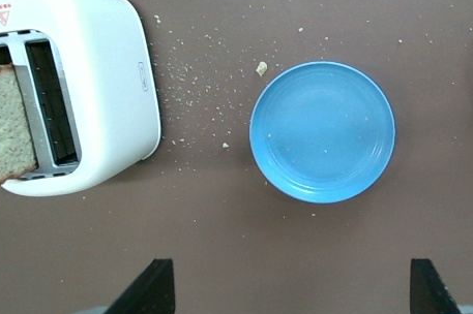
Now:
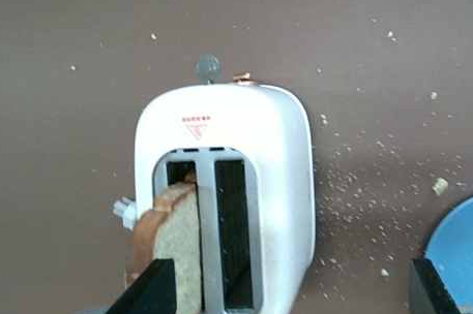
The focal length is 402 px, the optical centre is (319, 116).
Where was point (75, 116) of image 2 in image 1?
out of view
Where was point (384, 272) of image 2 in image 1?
[225, 144]
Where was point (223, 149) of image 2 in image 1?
[29, 32]
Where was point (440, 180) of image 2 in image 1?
[261, 63]
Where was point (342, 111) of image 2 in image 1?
[172, 10]
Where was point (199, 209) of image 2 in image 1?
[19, 84]
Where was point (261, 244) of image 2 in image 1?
[72, 106]
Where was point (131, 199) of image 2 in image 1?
out of view
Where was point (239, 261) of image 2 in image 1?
[65, 127]
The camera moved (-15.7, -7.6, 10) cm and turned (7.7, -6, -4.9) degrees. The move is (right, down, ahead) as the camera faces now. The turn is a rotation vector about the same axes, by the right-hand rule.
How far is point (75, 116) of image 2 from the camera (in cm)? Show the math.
Match in image 1: out of view, so can't triangulate
Estimated depth ≈ 51.1 cm
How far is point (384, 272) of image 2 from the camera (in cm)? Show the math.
Match in image 1: (225, 144)
Lens distortion: small
Without the rotation = (225, 144) rotated by (-7.7, 6, 4.9) degrees = (263, 192)
Shift in x = 263 - 384 = -121 px
Pixels from centre = 263 - 319 = -56 px
Depth = (focal length * move right - pixels from centre * move ahead) / shift = (402 * (-15.7) - (-56) * 10) / (-121) = (-6311.4 - (-560)) / (-121) = -5751.4 / (-121) = 47.5 cm
